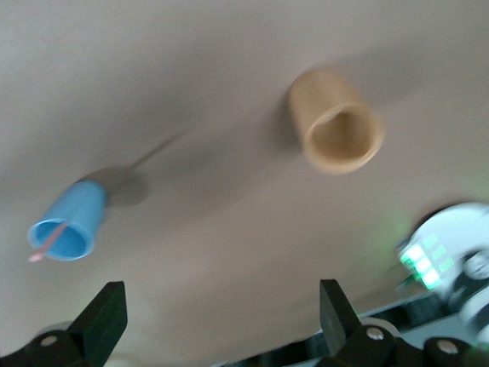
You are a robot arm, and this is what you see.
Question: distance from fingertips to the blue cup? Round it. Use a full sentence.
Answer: Distance from the claw tips to the blue cup is estimated at 36 cm.

